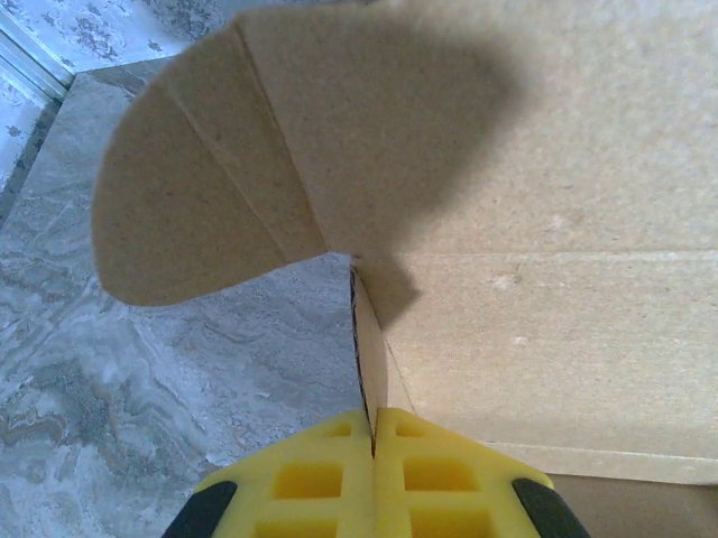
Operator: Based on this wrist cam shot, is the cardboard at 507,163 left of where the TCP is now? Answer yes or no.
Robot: No
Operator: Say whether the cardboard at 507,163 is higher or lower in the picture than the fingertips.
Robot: Higher
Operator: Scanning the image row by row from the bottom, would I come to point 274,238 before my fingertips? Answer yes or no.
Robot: No
